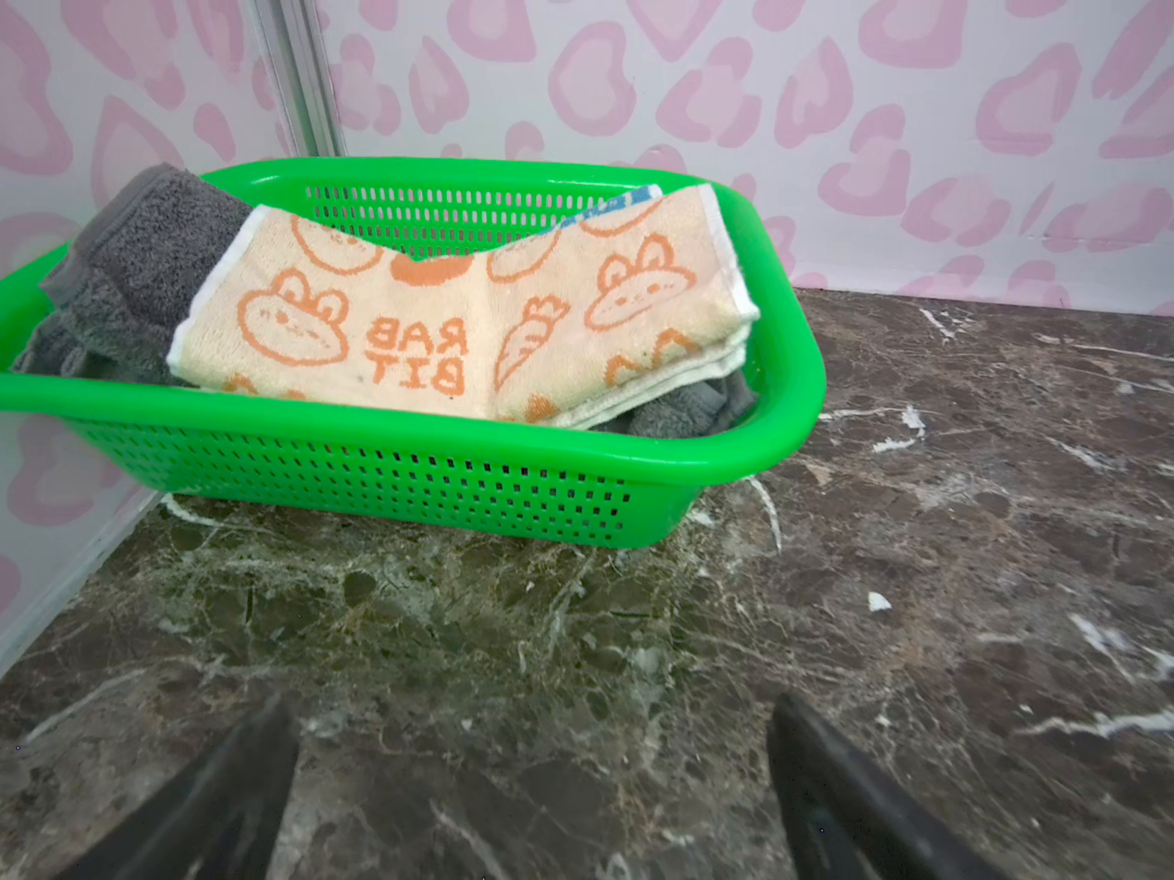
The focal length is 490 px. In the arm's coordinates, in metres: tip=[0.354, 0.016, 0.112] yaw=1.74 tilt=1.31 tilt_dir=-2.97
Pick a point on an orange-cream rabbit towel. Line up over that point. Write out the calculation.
Orange-cream rabbit towel: at (557, 328)
Going straight down, the gripper lands at: (525, 854)
Gap right in the image: about 0.017 m
Gap up in the image: about 0.173 m
Image right, in the arm's axes = (cos(yaw), sin(yaw)) = (cos(1.74), sin(1.74)) = (-0.168, 0.986)
Image up, in the arm's axes = (-sin(yaw), cos(yaw)) = (-0.986, -0.168)
Move = gap right * image right + gap up * image up = 0.017 * (-0.168, 0.986) + 0.173 * (-0.986, -0.168) = (-0.173, -0.012) m
New position = tip + move = (0.354, 0.016) + (-0.173, -0.012) = (0.181, 0.004) m
Length of the move = sqrt((-0.173)^2 + (-0.012)^2) = 0.173 m
Lined up before the move (within 0.02 m)? 0.173 >= 0.02, so no
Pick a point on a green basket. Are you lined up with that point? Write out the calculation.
Green basket: at (601, 499)
Going straight down, the gripper lands at: (525, 854)
Gap right in the image: about 0.032 m
Gap up in the image: about 0.096 m
Image right, in the arm's axes = (cos(yaw), sin(yaw)) = (cos(1.74), sin(1.74)) = (-0.168, 0.986)
Image up, in the arm's axes = (-sin(yaw), cos(yaw)) = (-0.986, -0.168)
Move = gap right * image right + gap up * image up = 0.032 * (-0.168, 0.986) + 0.096 * (-0.986, -0.168) = (-0.100, 0.015) m
New position = tip + move = (0.354, 0.016) + (-0.100, 0.015) = (0.254, 0.031) m
Length of the move = sqrt((-0.100)^2 + 0.015^2) = 0.101 m
Lined up (within 0.02 m)? 0.101 >= 0.02, so no
